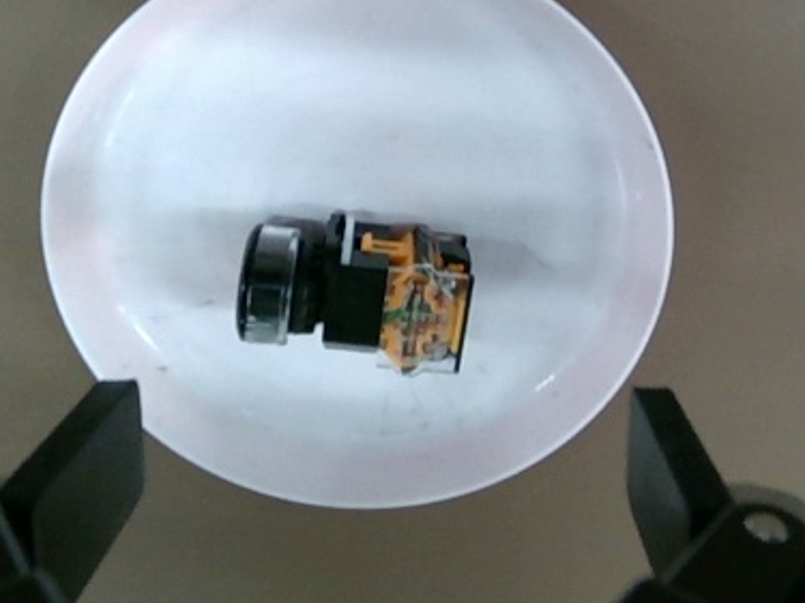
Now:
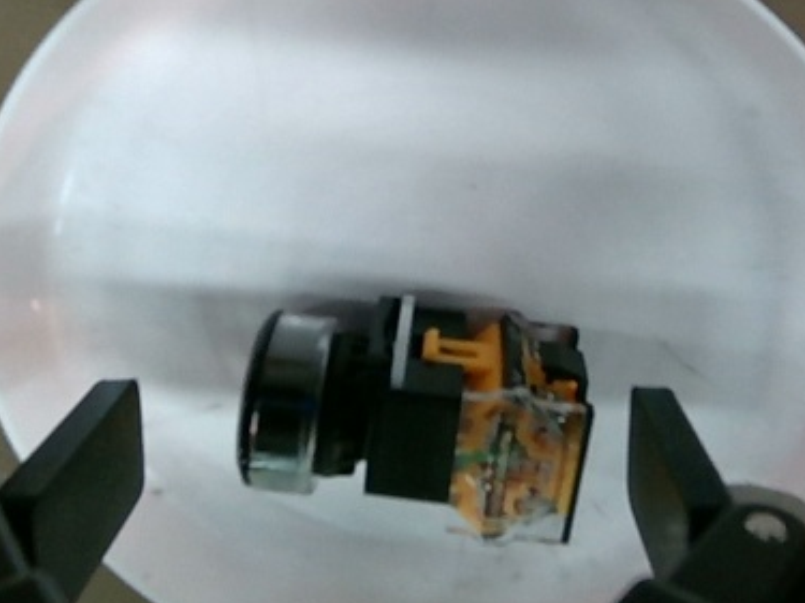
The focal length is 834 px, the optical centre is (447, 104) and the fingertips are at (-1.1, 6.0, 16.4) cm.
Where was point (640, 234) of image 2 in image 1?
[506, 168]
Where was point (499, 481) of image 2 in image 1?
[412, 330]
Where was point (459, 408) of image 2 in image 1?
[386, 279]
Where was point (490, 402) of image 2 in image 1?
[406, 273]
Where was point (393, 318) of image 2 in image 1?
[342, 226]
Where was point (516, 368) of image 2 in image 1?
[423, 255]
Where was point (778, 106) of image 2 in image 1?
[592, 83]
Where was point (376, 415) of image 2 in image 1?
[331, 283]
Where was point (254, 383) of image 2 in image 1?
[247, 269]
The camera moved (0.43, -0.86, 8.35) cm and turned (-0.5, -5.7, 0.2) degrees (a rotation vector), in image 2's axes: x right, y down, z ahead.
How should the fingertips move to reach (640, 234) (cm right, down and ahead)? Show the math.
Same point in image 1: (506, 168)
Lens distortion: small
With the camera's turn undone = (506, 168) rotated by (0.5, 5.7, -0.2) degrees = (590, 161)
Shift in y = 161 - 234 = -73 px
Pixels from centre = 161 - 104 = 57 px
Depth = (focal length * move down - pixels from centre * move ahead) / shift = (834 * (-0.86) - 57 * 8.35) / (-73) = (-717.24 - 475.95) / (-73) = -1193.19 / (-73) = 16.3 cm
Right of the camera = (x - centre x) * depth / focal length = (640 - 447) * 16.3 / 834 = 3.8 cm
Down from the camera = (y - centre y) * depth / focal length = (234 - 104) * 16.3 / 834 = 2.5 cm
Offset = (right, down, depth) - fingertips = (3.8, 2.5, 16.3) - (-1.1, 6.0, 16.4) = (4.9, -3.5, -0.1) cm
If I closed now, would that point be between the fingertips? no
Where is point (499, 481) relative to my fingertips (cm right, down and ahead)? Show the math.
Same point in image 1: (412, 330)
Lens distortion: small
With the camera's turn undone = (412, 330) rotated by (0.5, 5.7, -0.2) degrees = (496, 322)
Shift in y = 322 - 481 = -159 px
Pixels from centre = 322 - 104 = 218 px
Depth = (focal length * move down - pixels from centre * move ahead) / shift = (834 * (-0.86) - 218 * 8.35) / (-159) = (-717.24 - 1820.3) / (-159) = -2537.54 / (-159) = 16.0 cm
Right of the camera = (x - centre x) * depth / focal length = (499 - 447) * 16.0 / 834 = 1.0 cm
Down from the camera = (y - centre y) * depth / focal length = (481 - 104) * 16.0 / 834 = 7.2 cm
Offset = (right, down, depth) - fingertips = (1.0, 7.2, 16.0) - (-1.1, 6.0, 16.4) = (2.1, 1.2, -0.4) cm
If I closed now, would that point be between the fingertips? maybe
